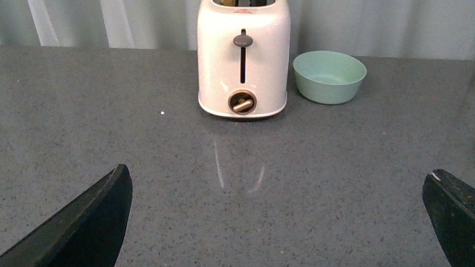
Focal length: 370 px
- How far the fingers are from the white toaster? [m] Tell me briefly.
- The separation between the fingertips and the white toaster measures 0.377 metres.
